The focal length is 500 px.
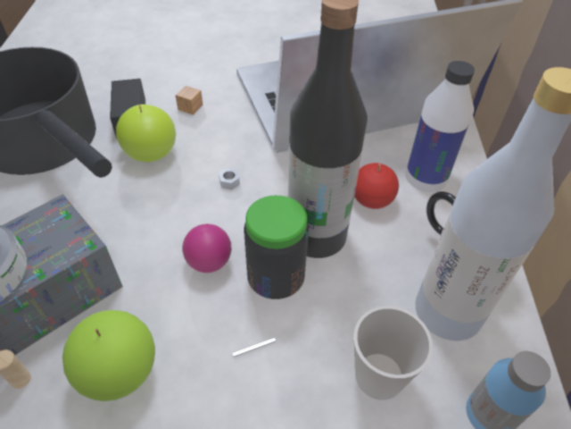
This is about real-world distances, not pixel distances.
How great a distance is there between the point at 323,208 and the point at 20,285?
30.9 cm

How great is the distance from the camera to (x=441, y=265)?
1.584 feet

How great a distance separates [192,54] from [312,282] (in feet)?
1.690

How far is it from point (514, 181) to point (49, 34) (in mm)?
876

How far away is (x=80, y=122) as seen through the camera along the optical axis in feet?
2.298

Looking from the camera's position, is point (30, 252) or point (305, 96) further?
point (30, 252)

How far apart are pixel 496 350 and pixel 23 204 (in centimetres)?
60.0

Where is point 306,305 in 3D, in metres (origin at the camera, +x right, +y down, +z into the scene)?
(0.024, 0.102, 0.567)

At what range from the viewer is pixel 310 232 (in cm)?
57.5

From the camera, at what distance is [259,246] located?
19.84 inches

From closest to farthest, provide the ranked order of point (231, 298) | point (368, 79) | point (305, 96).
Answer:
point (305, 96) < point (231, 298) < point (368, 79)

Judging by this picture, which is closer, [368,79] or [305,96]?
[305,96]

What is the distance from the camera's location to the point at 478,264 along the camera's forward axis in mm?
442

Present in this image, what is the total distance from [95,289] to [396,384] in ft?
1.076

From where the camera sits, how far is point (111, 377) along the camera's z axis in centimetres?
44.6

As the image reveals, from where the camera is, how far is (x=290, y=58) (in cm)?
58.2

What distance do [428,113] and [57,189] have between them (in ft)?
1.612

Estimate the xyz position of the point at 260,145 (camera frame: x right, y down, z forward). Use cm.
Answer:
(-3.7, -10.2, 74.2)

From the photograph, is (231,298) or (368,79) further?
(368,79)

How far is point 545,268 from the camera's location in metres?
1.118

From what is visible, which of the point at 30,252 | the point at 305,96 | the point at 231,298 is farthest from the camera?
the point at 231,298

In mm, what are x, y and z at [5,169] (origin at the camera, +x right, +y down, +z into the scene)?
(-381, -61, 687)

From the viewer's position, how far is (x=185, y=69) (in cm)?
86.6
